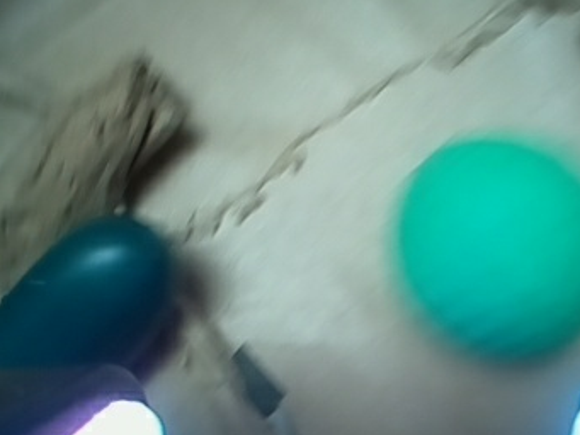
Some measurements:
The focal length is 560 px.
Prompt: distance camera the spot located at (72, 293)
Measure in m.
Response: 0.101 meters.

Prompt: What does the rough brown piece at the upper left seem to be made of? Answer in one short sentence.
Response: It seems to be made of wood or bark.

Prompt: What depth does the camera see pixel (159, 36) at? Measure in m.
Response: 0.137 meters.

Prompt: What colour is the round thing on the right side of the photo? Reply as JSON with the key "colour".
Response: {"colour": "turquoise green"}

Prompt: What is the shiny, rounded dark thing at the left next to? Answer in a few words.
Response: a rough, brown, wood-like piece

